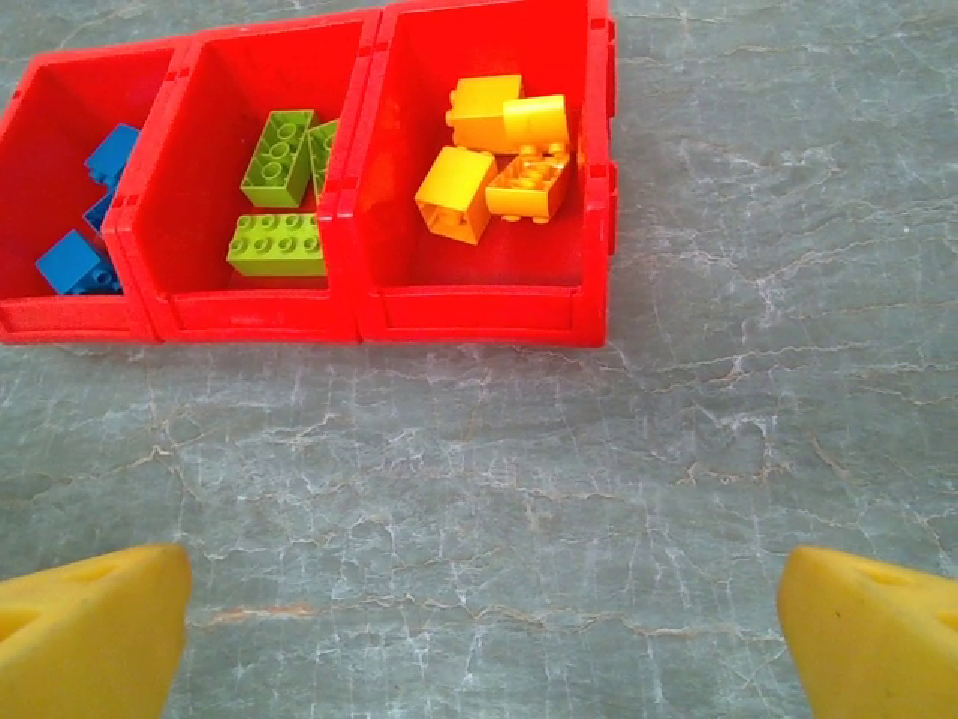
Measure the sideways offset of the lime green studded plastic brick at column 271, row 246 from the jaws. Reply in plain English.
125 millimeters left to line up with the lime green studded plastic brick at column 271, row 246.

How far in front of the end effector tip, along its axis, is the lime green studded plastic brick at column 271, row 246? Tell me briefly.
Still 264 millimeters.

